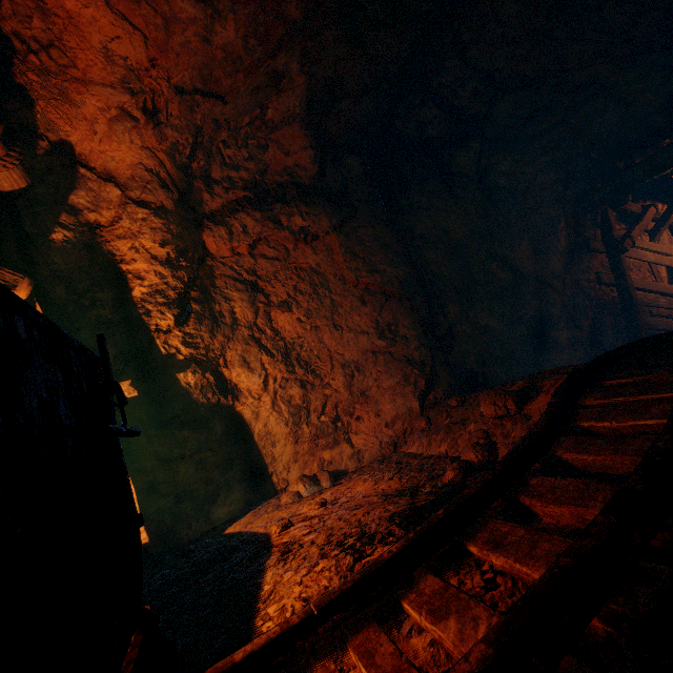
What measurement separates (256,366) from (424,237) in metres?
3.37

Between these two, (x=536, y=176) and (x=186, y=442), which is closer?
(x=186, y=442)

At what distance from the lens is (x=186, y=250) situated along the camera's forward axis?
395 centimetres

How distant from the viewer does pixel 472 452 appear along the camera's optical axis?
275cm

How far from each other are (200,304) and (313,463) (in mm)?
2339

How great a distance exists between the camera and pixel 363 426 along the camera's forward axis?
424cm

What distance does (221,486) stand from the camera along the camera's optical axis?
150 inches

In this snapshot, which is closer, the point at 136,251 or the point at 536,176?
the point at 136,251

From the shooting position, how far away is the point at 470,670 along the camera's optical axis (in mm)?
918

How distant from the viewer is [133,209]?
3641 mm

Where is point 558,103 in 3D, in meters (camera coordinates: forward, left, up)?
(5.43, -3.59, 3.76)

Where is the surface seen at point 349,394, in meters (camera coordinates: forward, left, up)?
(4.34, -0.17, -0.75)

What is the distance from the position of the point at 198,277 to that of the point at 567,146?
6942 millimetres

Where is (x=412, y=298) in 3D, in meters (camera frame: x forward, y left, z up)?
(4.80, -1.09, 0.55)

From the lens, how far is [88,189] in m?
3.59

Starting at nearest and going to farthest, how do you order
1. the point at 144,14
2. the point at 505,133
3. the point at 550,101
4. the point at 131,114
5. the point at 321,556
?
the point at 321,556
the point at 144,14
the point at 131,114
the point at 550,101
the point at 505,133

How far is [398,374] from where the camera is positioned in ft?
14.2

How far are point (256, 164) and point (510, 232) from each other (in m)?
4.74

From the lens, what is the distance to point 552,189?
6426mm

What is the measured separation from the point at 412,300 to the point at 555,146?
14.7 ft

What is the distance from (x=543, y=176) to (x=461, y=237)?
7.90ft

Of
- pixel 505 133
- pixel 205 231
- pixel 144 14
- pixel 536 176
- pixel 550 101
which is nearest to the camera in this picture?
pixel 144 14
